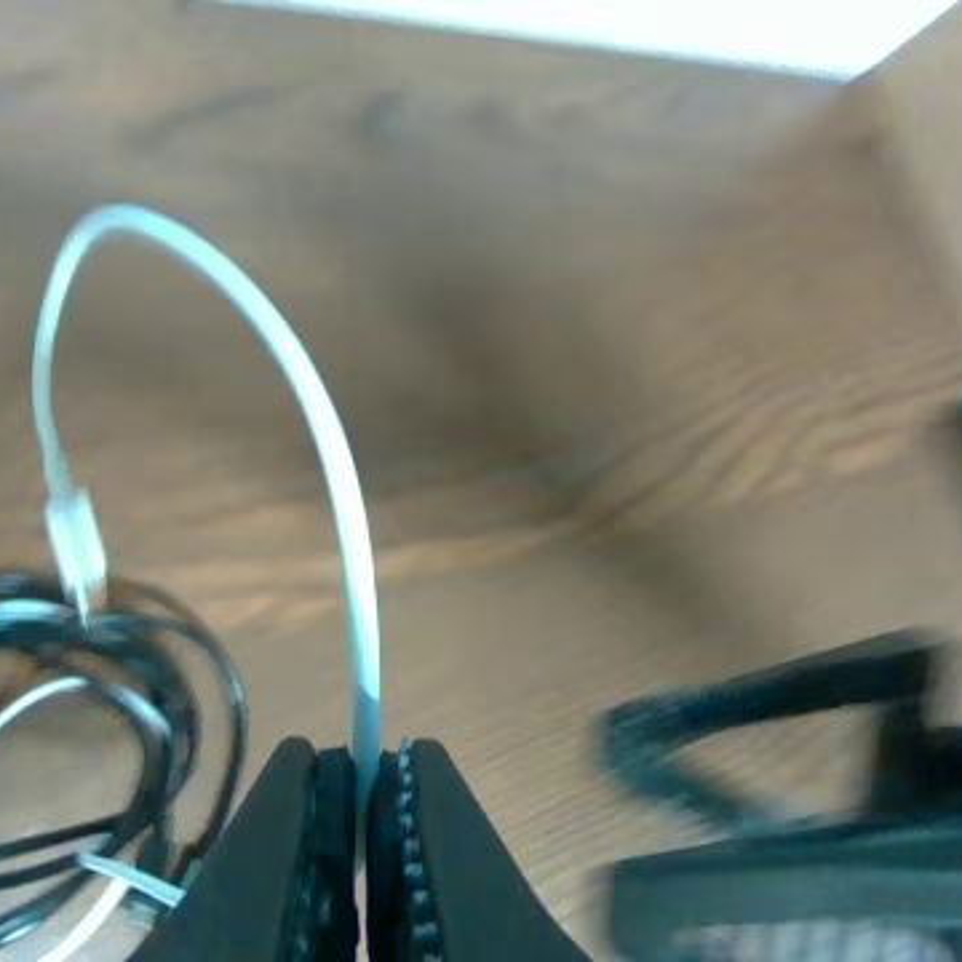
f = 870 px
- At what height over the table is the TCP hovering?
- 0.271 m.
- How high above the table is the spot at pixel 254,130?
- 0.000 m.
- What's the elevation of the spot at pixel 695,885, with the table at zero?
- 0.252 m.
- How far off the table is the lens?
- 0.362 m.
